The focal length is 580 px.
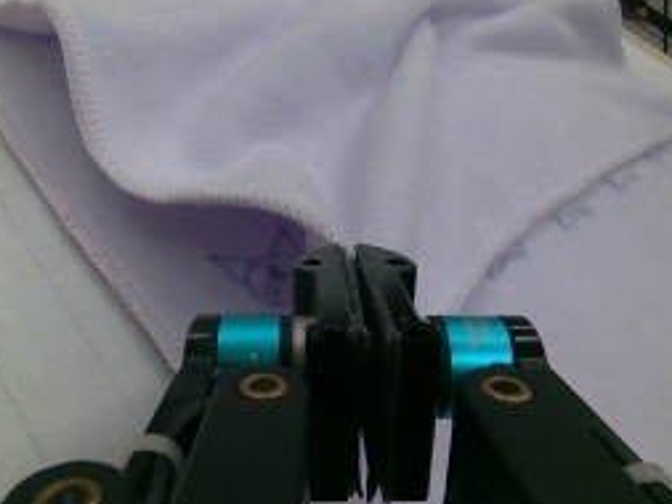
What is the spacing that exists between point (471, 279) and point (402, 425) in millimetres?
112

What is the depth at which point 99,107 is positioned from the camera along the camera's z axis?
0.16 metres

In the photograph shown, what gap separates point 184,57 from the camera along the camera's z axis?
7.54 inches

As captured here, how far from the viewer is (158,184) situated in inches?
5.64

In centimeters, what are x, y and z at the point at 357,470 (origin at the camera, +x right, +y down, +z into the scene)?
(0.3, 3.2, 8.3)

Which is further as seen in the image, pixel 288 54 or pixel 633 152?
pixel 633 152

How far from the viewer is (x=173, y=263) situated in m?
0.15

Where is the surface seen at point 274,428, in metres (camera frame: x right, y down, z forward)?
(-0.007, 0.019, 0.063)

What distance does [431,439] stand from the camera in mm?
79

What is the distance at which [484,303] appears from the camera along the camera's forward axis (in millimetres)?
183

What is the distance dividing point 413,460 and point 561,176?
7.58 inches

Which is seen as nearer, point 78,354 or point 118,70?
point 78,354

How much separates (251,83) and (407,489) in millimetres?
153

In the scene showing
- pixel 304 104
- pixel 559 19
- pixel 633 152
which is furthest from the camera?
pixel 559 19

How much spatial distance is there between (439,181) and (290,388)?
0.497ft

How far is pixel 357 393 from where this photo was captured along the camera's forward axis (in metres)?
0.08

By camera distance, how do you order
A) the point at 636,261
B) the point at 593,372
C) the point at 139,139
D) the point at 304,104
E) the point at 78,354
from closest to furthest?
the point at 78,354 < the point at 139,139 < the point at 593,372 < the point at 304,104 < the point at 636,261

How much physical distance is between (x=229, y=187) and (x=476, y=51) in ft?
0.68

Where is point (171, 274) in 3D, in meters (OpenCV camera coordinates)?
(-0.044, 0.006, 0.151)

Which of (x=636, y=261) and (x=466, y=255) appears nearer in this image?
(x=466, y=255)

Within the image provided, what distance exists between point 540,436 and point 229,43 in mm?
187

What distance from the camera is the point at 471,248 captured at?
194 mm

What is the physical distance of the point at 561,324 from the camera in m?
0.19
